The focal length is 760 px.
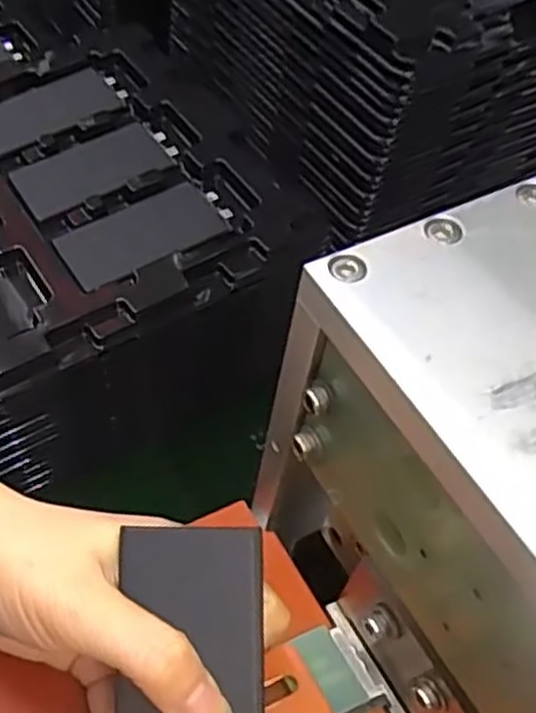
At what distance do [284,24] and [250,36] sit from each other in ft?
0.118

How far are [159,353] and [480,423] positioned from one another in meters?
0.221

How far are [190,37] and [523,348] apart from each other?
405mm

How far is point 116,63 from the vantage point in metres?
0.476

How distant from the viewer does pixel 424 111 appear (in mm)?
397

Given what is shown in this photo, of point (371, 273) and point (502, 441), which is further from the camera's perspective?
point (371, 273)

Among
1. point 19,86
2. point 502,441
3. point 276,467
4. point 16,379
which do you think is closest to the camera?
point 502,441

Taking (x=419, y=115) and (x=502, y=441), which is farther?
(x=419, y=115)

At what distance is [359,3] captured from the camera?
0.390m

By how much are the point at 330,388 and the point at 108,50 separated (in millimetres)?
343

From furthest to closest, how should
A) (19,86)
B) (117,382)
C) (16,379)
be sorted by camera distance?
(19,86), (117,382), (16,379)

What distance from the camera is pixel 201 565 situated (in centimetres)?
22.6

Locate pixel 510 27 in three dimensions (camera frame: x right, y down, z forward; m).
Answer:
(0.105, -0.146, 0.398)

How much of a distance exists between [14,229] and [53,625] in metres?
0.249

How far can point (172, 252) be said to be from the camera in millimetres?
391

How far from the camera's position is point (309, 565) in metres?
0.298

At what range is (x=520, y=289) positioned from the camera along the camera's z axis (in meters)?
0.209

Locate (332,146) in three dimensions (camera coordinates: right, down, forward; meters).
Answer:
(0.029, -0.108, 0.434)

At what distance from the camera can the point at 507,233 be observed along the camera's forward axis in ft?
0.728

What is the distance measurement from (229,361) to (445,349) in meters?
0.211

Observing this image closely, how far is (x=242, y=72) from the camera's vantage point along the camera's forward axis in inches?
19.27

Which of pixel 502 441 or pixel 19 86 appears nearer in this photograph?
pixel 502 441

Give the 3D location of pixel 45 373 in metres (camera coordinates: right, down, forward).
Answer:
(-0.105, 0.009, 0.344)
